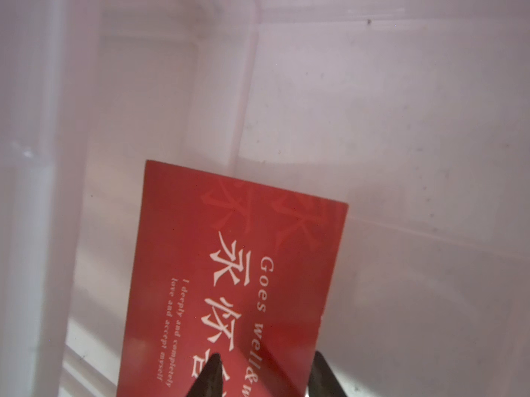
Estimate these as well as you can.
(1) Lining up with the red postcard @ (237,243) — what's the left/right and up/down move for the gripper? Use meters. Use a full sentence.
Solution: The sideways and vertical offset from the gripper's axis to the red postcard is 0.011 meters left and 0.041 meters up.
